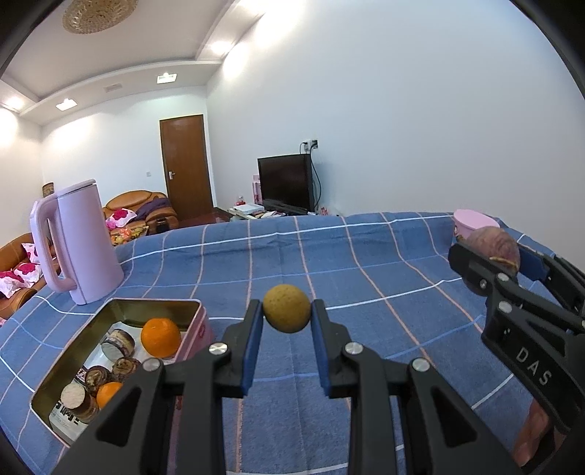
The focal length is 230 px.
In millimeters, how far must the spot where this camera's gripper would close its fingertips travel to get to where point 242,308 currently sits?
161

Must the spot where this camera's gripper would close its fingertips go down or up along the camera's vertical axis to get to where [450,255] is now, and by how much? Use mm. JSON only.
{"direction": "up", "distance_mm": 31}

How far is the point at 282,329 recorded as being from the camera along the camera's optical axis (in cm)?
10.9

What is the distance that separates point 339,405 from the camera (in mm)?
143

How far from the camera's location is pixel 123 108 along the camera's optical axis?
2.633m

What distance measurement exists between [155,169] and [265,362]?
168.03 inches

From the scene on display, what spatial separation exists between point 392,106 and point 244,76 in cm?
210.9

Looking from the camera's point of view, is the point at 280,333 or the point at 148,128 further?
the point at 148,128

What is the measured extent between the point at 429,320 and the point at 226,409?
23.0cm

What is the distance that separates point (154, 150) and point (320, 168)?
3342 millimetres

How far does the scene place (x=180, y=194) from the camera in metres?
3.814

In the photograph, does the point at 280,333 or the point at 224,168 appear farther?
the point at 224,168

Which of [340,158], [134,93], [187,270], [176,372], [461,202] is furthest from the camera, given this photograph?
[134,93]

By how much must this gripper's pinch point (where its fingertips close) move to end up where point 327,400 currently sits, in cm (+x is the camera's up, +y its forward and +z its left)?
(-8.7, 1.9, -3.4)

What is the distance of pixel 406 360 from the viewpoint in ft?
0.562

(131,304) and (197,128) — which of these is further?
(197,128)

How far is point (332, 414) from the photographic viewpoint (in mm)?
136

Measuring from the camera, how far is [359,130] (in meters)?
1.207

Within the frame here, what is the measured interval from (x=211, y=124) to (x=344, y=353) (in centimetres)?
442.2

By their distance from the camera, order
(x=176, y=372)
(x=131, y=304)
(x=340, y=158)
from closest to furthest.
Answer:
(x=176, y=372)
(x=131, y=304)
(x=340, y=158)

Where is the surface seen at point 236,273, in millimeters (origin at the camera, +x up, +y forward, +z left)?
(-39, 356, 80)

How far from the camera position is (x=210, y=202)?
4.230 m

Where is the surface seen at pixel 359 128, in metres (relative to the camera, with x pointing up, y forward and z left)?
(0.764, 1.199, -0.459)

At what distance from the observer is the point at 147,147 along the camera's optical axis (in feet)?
10.386

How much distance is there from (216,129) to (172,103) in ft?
3.947

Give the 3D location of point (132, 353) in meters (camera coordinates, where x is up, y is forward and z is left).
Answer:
(-0.120, 0.193, 0.177)

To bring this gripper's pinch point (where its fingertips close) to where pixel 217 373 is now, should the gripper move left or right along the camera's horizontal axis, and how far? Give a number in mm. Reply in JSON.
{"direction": "left", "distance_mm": 24}
